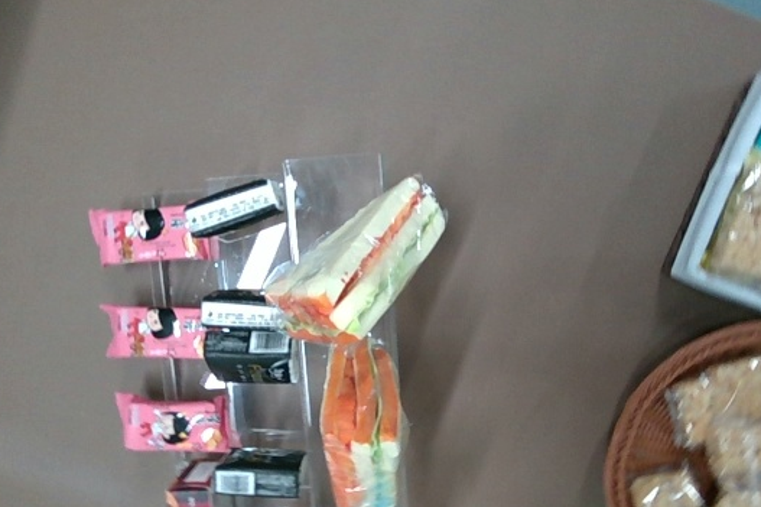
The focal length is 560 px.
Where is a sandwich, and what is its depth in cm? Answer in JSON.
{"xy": [345, 282], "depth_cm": 33.3}
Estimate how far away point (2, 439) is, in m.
0.627
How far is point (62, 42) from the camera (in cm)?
56.4
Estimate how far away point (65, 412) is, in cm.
61.9
